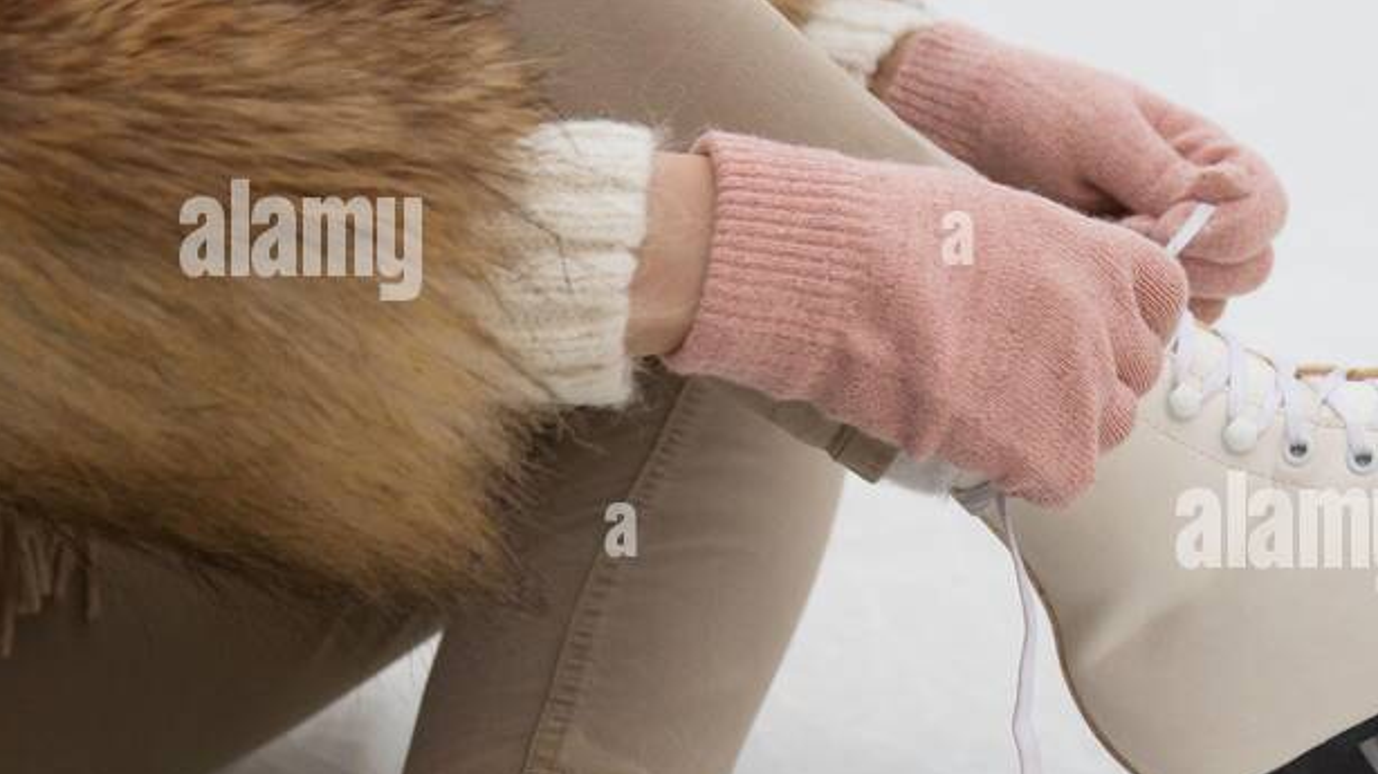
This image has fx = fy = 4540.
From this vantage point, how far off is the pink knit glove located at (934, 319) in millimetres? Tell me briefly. Around 1162 mm.
